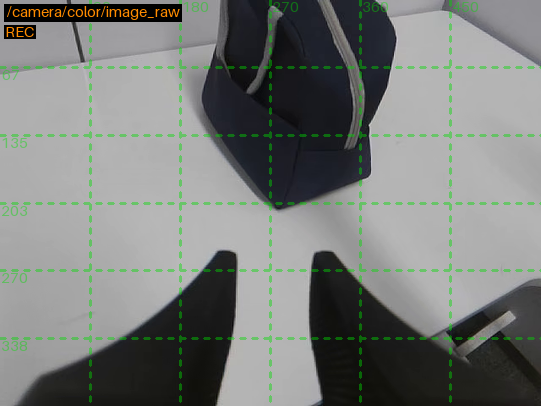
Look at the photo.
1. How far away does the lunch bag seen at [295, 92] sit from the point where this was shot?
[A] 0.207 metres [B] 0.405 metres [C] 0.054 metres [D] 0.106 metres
B
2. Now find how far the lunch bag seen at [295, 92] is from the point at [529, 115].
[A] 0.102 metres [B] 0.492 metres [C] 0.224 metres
B
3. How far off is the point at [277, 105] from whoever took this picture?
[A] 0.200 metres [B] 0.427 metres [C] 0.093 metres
B
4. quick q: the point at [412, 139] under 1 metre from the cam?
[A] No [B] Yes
B
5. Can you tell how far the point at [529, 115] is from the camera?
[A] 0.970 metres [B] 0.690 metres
B
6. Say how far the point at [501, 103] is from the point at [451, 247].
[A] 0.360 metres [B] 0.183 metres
A
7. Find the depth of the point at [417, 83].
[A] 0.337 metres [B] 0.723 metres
B
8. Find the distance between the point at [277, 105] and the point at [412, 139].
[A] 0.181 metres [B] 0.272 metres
B
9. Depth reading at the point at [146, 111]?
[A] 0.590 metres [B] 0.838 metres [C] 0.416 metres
A
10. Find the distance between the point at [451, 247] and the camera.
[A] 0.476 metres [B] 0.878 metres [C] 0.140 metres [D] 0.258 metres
A
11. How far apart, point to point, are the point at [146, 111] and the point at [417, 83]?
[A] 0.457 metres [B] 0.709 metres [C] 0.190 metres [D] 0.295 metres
A
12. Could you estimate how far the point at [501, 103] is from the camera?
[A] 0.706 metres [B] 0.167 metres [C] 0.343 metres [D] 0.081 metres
A
